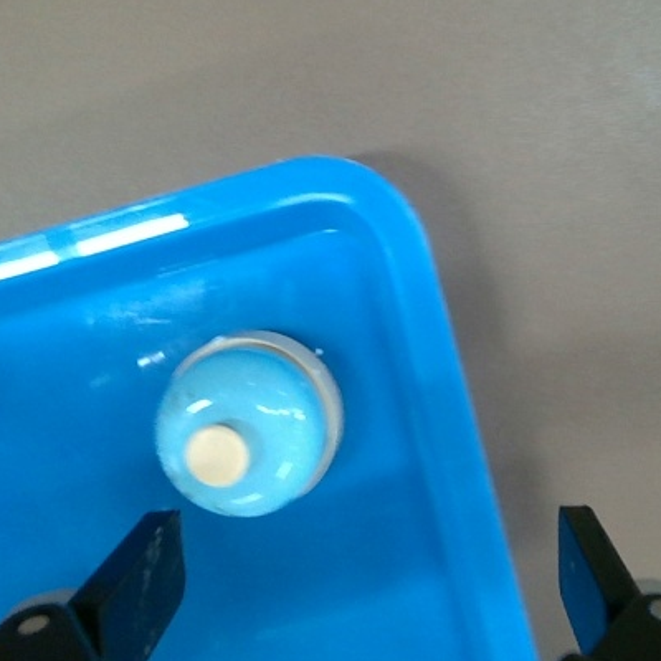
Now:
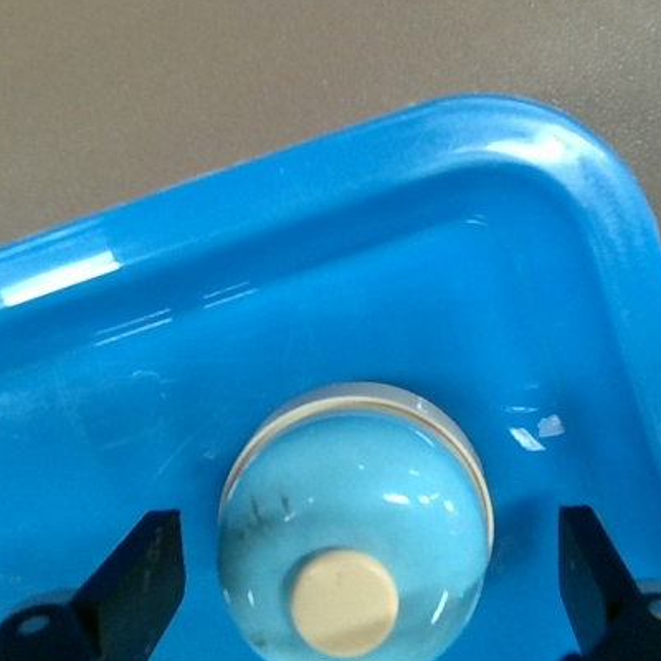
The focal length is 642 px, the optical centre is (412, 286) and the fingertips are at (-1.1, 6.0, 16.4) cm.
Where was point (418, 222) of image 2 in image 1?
[300, 229]
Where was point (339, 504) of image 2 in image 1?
[223, 401]
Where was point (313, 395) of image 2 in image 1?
[231, 335]
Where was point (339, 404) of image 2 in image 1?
[242, 342]
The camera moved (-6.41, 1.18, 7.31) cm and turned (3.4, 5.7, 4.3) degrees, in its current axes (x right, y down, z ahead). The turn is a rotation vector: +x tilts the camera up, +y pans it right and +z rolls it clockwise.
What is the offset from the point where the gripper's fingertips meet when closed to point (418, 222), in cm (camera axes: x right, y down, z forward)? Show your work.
Same point in image 1: (300, 229)
Lens distortion: small
Without the rotation = (300, 229) rotated by (-3.4, -5.7, -4.3) degrees = (231, 278)
Parallax in x = 231 − 418 = -187 px
Pixels from centre = 231 − 412 = -181 px
Depth = (focal length × move right − pixels from centre × move ahead) ÷ parallax = (642 × (-6.41) − (-181) × 7.31) ÷ (-187) = (-4115.22 − (-1323.11)) ÷ (-187) = -2792.11 ÷ (-187) = 14.9 cm
Right of the camera = (x − centre x) × depth ÷ focal length = (418 − 412) × 14.9 ÷ 642 = 0.1 cm
Down from the camera = (y − centre y) × depth ÷ focal length = (222 − 286) × 14.9 ÷ 642 = -1.5 cm
Offset = (right, down, depth) − fingertips = (0.1, -1.5, 14.9) − (-1.1, 6.0, 16.4) = (1.2, -7.5, -1.5) cm
Between the fingers? no
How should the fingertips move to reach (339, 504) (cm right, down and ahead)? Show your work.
Same point in image 1: (223, 401)
Lens distortion: small
Without the rotation = (223, 401) rotated by (-3.4, -5.7, -4.3) degrees = (159, 463)
Parallax in x = 159 − 339 = -180 px
Pixels from centre = 159 − 412 = -253 px
Depth = (focal length × move right − pixels from centre × move ahead) ÷ parallax = (642 × (-6.41) − (-253) × 7.31) ÷ (-180) = (-4115.22 − (-1849.43)) ÷ (-180) = -2265.79 ÷ (-180) = 12.6 cm
Right of the camera = (x − centre x) × depth ÷ focal length = (339 − 412) × 12.6 ÷ 642 = -1.4 cm
Down from the camera = (y − centre y) × depth ÷ focal length = (504 − 286) × 12.6 ÷ 642 = 4.3 cm
Offset = (right, down, depth) − fingertips = (-1.4, 4.3, 12.6) − (-1.1, 6.0, 16.4) = (-0.3, -1.7, -3.8) cm
Between the fingers? no
